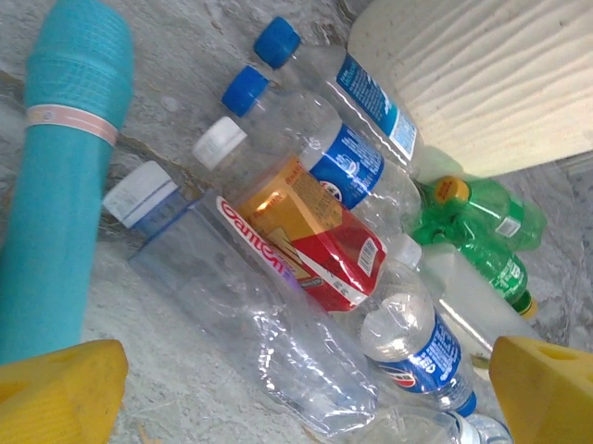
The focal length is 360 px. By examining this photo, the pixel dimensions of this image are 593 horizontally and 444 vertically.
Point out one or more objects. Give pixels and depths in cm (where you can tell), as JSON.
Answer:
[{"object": "red-labelled bottle", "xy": [316, 235], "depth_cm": 20.1}, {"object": "crushed clear bottle", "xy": [232, 296]}]

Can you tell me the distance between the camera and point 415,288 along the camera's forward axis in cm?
23.2

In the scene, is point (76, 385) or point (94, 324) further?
point (94, 324)

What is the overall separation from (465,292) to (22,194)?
0.936 ft

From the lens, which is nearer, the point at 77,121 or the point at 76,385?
the point at 76,385

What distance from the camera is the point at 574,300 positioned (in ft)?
1.88

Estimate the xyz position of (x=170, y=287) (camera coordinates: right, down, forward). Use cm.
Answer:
(-6.0, 3.0, 16.7)

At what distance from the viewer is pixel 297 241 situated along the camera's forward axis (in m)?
0.20

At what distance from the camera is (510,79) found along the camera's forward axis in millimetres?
250

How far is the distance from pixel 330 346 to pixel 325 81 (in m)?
0.17

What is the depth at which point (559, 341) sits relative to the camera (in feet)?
1.63

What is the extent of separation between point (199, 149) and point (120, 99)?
45mm

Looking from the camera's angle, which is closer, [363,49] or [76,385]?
[76,385]

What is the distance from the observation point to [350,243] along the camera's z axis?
0.698 feet

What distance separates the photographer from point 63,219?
15.1 centimetres

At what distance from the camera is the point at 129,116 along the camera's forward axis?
0.21 metres

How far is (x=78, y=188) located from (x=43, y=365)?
100 millimetres

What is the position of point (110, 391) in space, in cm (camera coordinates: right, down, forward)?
(-4.6, 4.1, 8.8)
